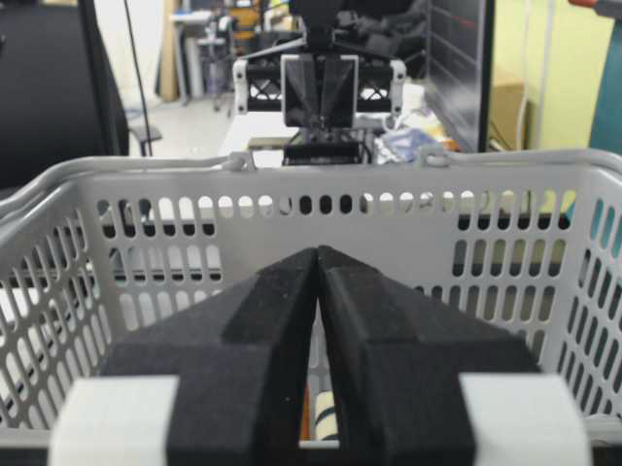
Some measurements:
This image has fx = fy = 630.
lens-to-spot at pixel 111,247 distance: 41 cm
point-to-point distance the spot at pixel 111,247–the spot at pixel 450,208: 22 cm
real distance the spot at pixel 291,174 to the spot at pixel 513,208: 14 cm
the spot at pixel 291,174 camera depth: 38 cm
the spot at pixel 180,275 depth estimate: 41 cm
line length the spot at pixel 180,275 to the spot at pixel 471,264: 19 cm
